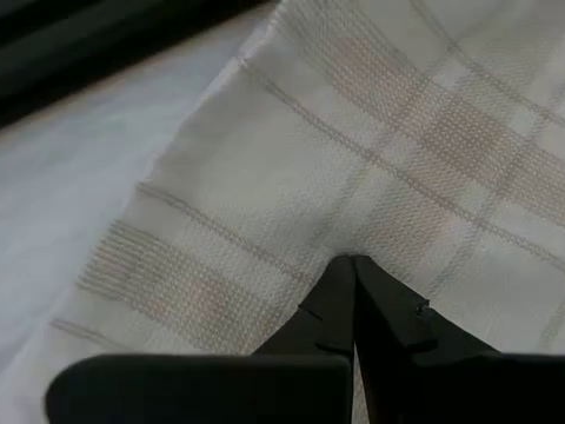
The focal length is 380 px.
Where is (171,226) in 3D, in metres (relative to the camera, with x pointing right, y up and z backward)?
(-0.028, -0.004, -0.100)

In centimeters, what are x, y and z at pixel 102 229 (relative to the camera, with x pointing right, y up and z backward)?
(-4.4, -0.4, -9.7)

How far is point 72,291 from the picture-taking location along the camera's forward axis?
96 mm

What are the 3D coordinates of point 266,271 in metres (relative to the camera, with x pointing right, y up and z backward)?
(-0.004, -0.016, -0.101)

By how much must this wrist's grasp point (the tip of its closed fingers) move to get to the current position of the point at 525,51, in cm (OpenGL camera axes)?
(5.4, 6.9, -0.1)

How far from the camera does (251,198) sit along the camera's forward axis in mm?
101

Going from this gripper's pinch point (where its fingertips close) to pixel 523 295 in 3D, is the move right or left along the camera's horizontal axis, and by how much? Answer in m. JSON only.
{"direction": "right", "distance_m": 0.049}

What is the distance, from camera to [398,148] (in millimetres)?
105

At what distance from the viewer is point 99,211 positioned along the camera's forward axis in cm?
9.7

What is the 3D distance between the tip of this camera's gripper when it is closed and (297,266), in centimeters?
1.8

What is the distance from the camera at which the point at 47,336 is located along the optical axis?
0.096 m

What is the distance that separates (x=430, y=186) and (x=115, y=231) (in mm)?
84

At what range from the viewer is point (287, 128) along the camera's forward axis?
0.104 meters

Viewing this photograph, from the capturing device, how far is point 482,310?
0.338 feet

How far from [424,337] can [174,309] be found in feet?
0.212

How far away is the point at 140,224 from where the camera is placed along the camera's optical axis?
9.8cm

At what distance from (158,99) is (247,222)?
1.47 inches

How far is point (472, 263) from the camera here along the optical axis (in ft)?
0.335

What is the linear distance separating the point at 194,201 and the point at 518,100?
0.099 meters

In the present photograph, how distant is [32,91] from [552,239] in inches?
5.65
